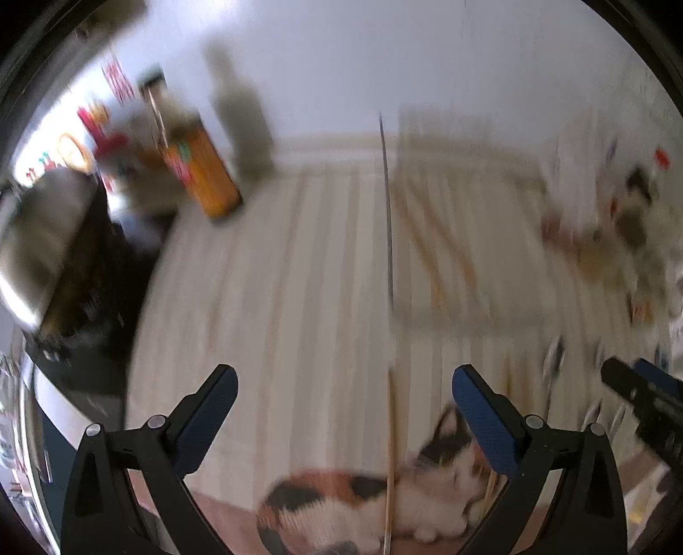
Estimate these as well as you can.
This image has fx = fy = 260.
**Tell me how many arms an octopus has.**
Eight arms

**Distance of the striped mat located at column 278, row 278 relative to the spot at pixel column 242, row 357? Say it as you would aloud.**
ten centimetres

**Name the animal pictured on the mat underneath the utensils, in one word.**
Cat

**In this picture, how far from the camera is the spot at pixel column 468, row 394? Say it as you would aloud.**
nine centimetres

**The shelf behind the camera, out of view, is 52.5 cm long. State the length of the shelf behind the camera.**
The shelf behind the camera is 52.5 cm long.

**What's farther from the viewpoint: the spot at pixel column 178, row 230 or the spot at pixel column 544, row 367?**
the spot at pixel column 178, row 230

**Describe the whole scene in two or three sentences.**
A wide-angle view looks down on a pale striped surface with a picture on its near edge, where chopsticks and spoons are laid out and a clear rectangular container holds more sticks. A bottle and a shiny rounded metal pan or lid are on the left, and a clutter of small items is on the right. Dark gripper fingers with blue pads reach in from the bottom.

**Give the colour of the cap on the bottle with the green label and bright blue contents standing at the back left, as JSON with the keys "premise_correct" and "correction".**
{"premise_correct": false, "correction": "The bottle at the back left has orange contents or an orange label, not bright blue contents, and its cap is dark."}

